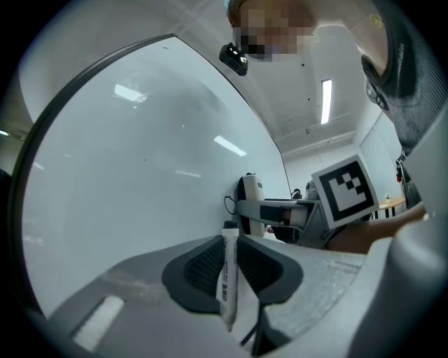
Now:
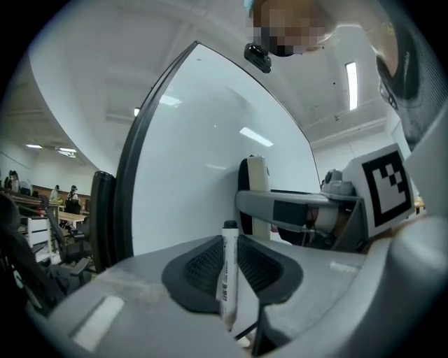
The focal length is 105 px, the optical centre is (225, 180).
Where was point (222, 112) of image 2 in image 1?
[165, 101]
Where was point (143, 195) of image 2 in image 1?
out of view
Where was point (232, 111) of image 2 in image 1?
[181, 102]
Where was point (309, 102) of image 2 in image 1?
[281, 115]
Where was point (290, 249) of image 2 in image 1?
on the gripper
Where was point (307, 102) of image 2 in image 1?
[280, 115]
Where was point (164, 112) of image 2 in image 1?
moved
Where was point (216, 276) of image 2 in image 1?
on the gripper
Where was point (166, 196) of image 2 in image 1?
out of view
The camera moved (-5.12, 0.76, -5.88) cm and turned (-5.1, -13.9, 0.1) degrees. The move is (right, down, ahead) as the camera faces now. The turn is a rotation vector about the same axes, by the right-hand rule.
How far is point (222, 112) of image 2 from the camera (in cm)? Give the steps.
In image 1: (165, 101)
Lens distortion: too large to triangulate
Depth by eye ≈ 18.3 cm
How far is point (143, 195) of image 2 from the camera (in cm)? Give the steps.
In image 1: out of view, so can't triangulate
Depth by eye ≈ 8.9 cm
